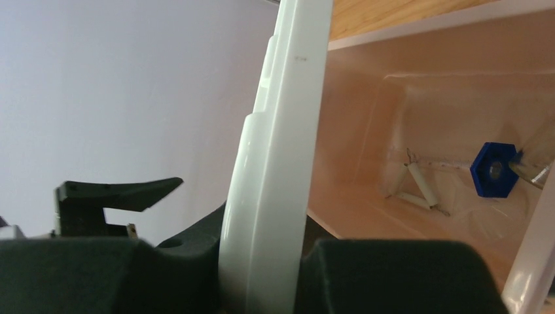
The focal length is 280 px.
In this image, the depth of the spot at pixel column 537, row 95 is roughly 260 mm.
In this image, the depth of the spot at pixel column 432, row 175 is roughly 356 mm.
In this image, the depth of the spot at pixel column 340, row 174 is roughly 398 mm.
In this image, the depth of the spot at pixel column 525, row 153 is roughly 261 mm.
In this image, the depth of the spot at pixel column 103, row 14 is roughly 584 mm.
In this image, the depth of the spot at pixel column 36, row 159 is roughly 584 mm.
